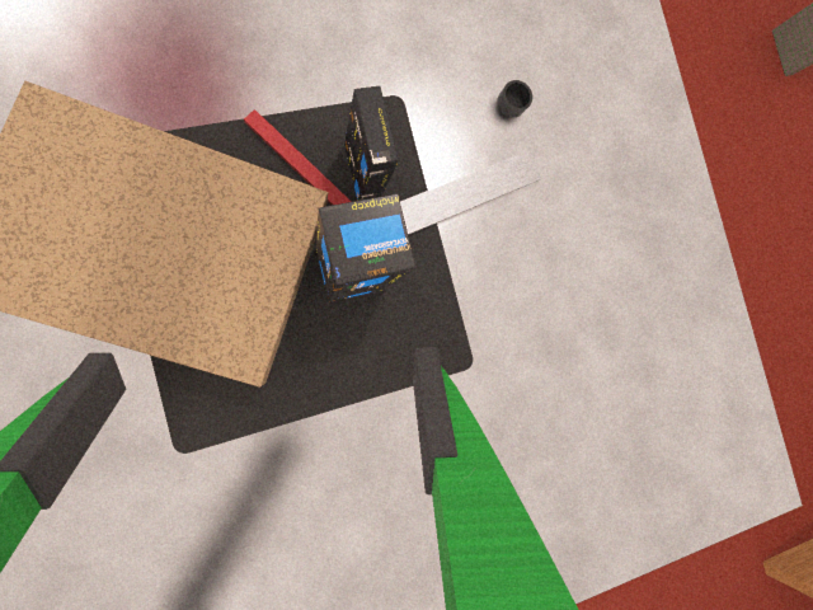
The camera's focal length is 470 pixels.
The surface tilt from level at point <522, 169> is 0 deg.
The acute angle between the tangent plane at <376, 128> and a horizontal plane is 0 deg.
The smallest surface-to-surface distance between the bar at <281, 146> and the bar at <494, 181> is 7 millimeters.
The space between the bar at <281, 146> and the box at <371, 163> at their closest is 5 millimeters.
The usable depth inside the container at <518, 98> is 13 millimeters.
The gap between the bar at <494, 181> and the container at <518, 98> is 38 millimeters.
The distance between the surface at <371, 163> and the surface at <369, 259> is 83 millimeters.
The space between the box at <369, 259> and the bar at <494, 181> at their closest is 8 millimeters.
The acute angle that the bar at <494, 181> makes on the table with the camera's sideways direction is 25 deg.
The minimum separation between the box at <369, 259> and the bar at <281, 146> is 8 millimeters.
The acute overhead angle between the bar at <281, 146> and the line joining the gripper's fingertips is 43 deg.
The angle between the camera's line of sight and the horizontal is 78 deg.
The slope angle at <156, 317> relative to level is 0 deg.
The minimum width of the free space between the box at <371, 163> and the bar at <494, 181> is 9 millimeters.
